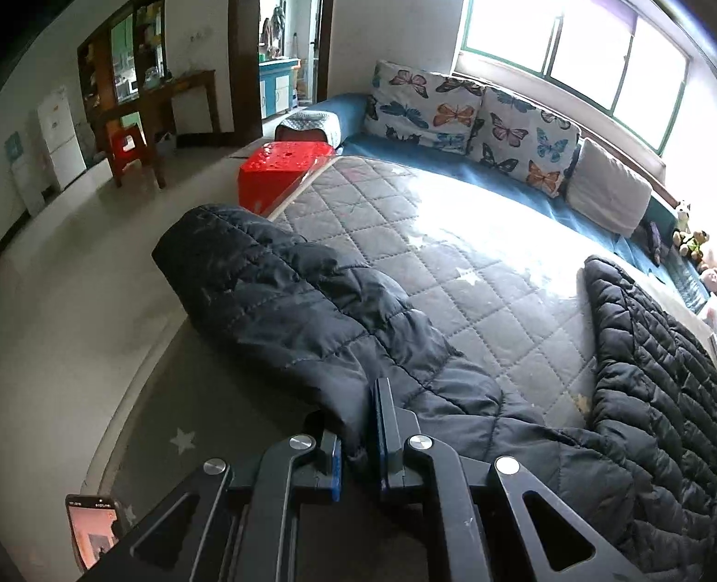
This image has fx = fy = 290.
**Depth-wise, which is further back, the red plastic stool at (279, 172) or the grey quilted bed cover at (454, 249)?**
the red plastic stool

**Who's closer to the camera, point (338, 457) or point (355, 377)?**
point (338, 457)

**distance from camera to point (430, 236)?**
about 0.366 m

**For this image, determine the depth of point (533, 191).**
about 1.293 m

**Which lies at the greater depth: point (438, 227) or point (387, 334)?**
point (438, 227)

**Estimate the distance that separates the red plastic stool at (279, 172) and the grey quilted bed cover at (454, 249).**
about 0.744 m

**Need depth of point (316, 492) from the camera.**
about 0.061 m

